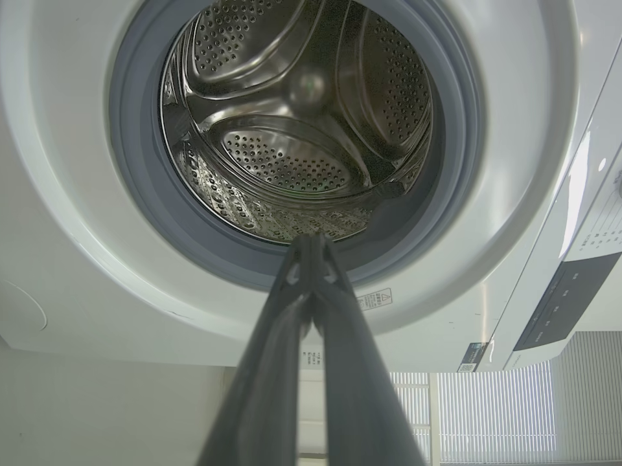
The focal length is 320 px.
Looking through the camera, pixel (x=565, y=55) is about 228 mm away.
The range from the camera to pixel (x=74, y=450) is 656 mm.
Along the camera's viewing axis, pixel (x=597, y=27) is 215 mm out.
